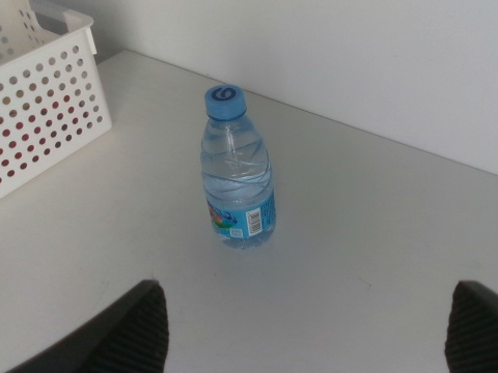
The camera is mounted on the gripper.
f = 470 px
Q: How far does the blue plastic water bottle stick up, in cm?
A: Approximately 16.6 cm
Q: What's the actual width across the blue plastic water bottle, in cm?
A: Approximately 5.8 cm
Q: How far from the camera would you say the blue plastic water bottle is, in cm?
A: Approximately 40.0 cm
